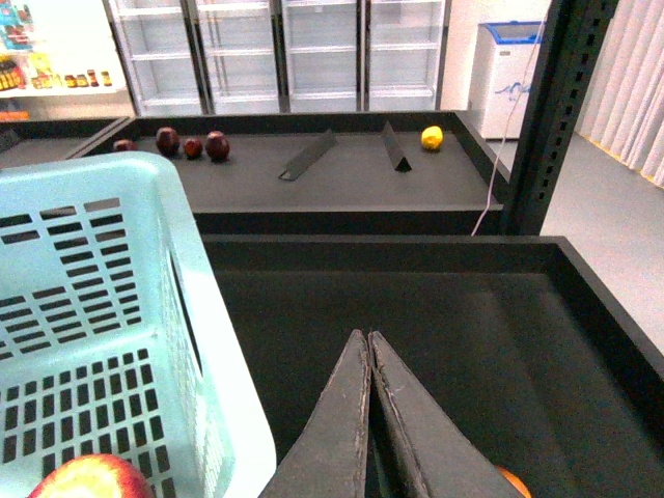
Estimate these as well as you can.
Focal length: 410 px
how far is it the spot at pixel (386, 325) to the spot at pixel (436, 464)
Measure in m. That's roughly 0.628 m.
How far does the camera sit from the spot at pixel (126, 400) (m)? About 0.369 m.
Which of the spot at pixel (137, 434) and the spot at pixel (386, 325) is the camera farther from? That would be the spot at pixel (386, 325).
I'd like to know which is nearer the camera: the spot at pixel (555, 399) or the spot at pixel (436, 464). The spot at pixel (436, 464) is closer to the camera.
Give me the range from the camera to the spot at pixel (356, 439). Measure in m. Around 0.065 m.
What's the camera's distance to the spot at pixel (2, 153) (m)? 1.410 m, roughly.
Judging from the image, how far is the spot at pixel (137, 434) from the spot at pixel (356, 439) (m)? 0.357 m or so.
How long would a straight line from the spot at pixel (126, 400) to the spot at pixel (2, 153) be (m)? approx 1.489 m
